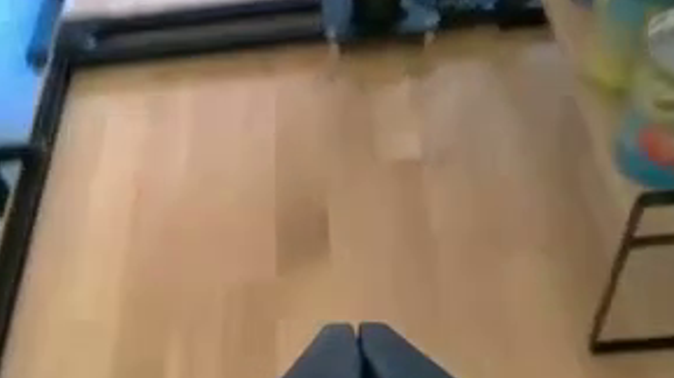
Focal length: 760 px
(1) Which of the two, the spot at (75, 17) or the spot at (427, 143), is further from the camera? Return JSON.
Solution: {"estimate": "spot at (75, 17)"}
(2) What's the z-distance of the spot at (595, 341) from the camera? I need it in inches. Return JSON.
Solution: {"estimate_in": 23.4}
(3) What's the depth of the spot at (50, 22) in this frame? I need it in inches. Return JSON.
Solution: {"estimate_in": 94.5}
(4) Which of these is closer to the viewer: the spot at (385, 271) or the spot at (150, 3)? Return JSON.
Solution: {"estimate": "spot at (385, 271)"}
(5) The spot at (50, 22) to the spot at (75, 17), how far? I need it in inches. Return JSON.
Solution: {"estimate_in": 64.3}
